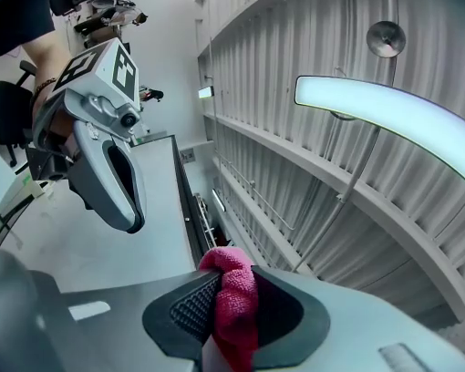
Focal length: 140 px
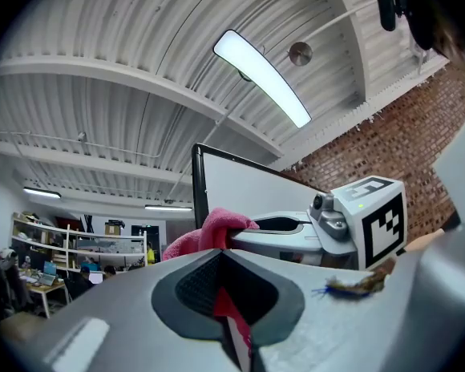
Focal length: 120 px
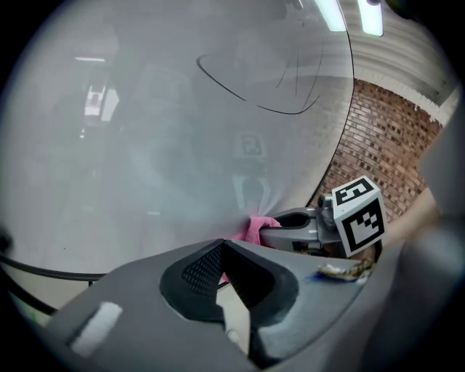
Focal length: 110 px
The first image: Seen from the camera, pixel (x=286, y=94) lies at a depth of 1.41 metres.
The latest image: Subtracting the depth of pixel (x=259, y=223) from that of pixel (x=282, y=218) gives 0.03 metres.
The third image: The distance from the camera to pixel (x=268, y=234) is 0.17 metres.
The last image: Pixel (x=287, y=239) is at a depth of 0.15 metres.
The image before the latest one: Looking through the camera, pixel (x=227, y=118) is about 1.37 metres away.
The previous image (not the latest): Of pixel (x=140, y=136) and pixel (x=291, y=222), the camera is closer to pixel (x=291, y=222).
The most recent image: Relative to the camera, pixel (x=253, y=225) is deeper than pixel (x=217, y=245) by 0.09 metres.
